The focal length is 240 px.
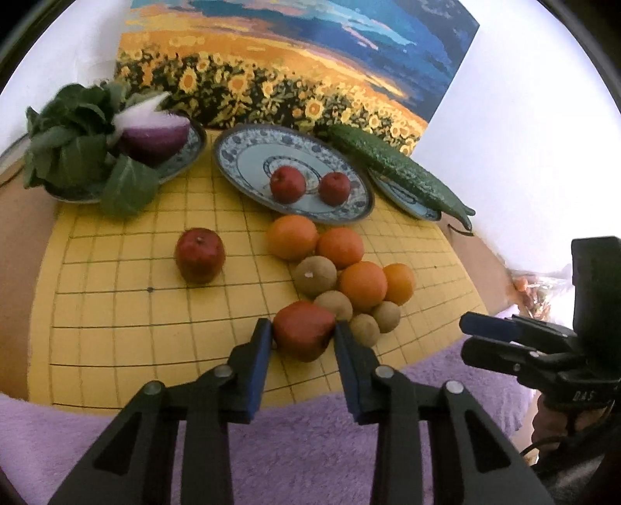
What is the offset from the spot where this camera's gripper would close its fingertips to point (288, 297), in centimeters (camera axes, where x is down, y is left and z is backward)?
(-1.3, 0.8, -2.5)

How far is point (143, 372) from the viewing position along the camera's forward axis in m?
0.09

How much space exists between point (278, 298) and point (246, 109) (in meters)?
0.25

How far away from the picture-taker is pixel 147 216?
0.15 m

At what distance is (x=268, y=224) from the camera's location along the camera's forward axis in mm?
188

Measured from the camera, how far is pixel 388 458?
4.2 cm

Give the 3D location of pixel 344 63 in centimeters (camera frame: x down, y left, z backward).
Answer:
(-27.0, -6.0, -23.1)

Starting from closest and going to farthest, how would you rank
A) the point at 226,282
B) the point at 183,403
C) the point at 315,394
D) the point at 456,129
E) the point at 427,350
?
1. the point at 183,403
2. the point at 315,394
3. the point at 226,282
4. the point at 427,350
5. the point at 456,129

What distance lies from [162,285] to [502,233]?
0.62 metres

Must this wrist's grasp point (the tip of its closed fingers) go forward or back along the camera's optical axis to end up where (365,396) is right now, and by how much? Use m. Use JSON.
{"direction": "back", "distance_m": 0.062}

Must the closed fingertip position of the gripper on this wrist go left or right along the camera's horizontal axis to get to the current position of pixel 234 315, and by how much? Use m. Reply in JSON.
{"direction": "left", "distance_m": 0.038}

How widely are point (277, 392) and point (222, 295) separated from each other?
0.214ft

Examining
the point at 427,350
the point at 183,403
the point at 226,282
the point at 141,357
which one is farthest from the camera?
the point at 427,350

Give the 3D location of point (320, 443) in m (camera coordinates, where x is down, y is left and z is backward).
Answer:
(0.094, -0.011, -0.099)

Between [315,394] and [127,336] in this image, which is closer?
[127,336]

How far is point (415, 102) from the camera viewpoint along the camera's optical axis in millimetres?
296

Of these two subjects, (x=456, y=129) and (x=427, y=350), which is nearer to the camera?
(x=427, y=350)

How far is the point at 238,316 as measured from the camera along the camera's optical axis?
0.14 m

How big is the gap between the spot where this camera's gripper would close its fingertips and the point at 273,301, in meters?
0.03

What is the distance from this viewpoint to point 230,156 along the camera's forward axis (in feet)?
0.69

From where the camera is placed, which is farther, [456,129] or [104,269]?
[456,129]

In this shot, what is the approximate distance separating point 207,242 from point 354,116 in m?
0.31

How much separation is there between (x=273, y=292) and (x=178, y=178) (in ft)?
0.43

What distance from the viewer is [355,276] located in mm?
149

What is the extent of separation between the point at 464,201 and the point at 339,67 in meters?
0.37

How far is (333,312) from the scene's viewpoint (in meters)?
0.14

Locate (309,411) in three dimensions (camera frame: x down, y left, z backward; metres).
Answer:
(0.078, -0.005, -0.109)
